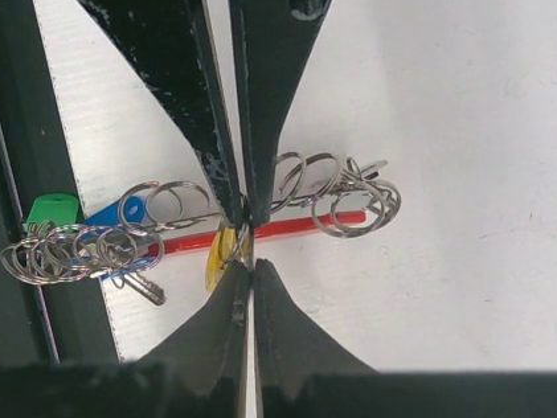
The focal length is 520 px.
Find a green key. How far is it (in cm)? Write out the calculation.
Pixel: (52, 207)
Opposite edges: (29, 212), (79, 206)
Size in pixels = sqrt((79 - 29)^2 + (212 - 206)^2) = 50 px
Real size ≈ 2.5 cm
Depth = focal length * real size / size in pixels = 520 * 2.5 / 50 = 26.0 cm
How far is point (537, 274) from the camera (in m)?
0.267
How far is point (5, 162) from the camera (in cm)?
25.9
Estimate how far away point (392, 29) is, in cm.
26.0
